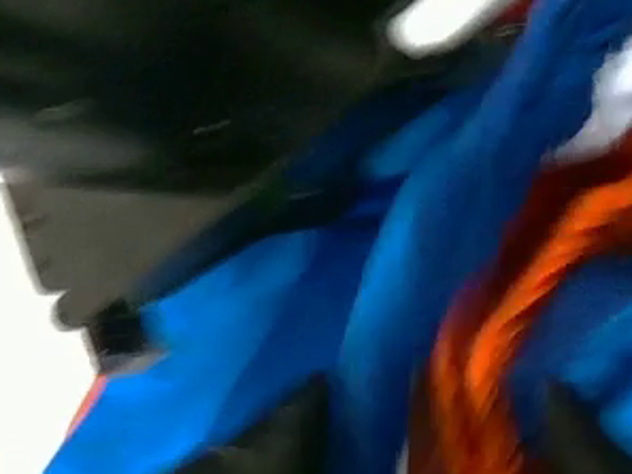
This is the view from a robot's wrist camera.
Question: Tell me if point x=537, y=194 is beyond 29cm from the camera.
Answer: Nope

Question: What distance separates point x=62, y=307 from the camera? (Unit: centimetres)
Answer: 14.2cm

Question: Find the depth of point x=101, y=239. (Unit: centimetres)
Answer: 13.7cm

Question: Give the depth of point x=492, y=192 relative to the camera. (Unit: centimetres)
Answer: 12.8cm

Question: At what distance from the camera does point x=160, y=219 appear? (Unit: centimetres)
Answer: 13.2cm

